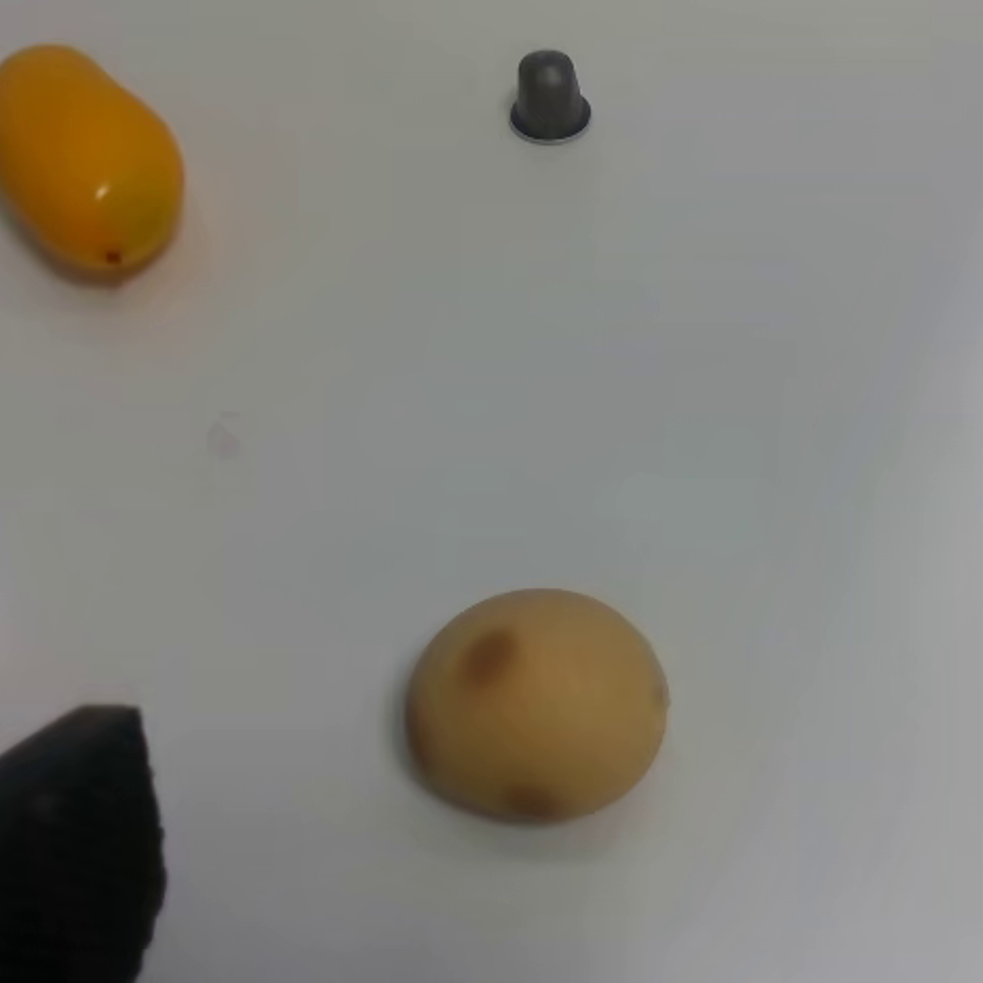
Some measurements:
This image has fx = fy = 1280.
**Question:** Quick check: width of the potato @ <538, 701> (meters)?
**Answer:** 0.075 m.

